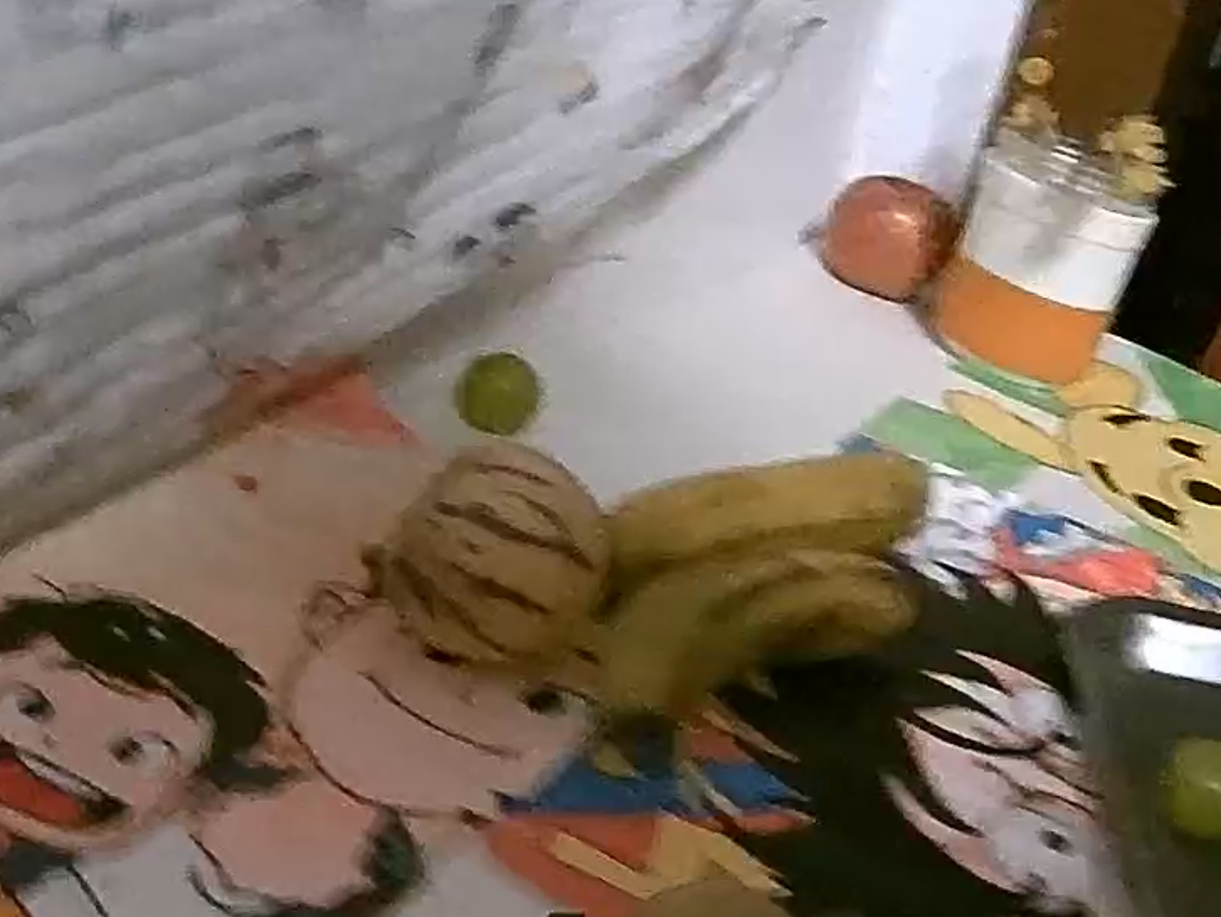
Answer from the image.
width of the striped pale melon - 5 centimeters.
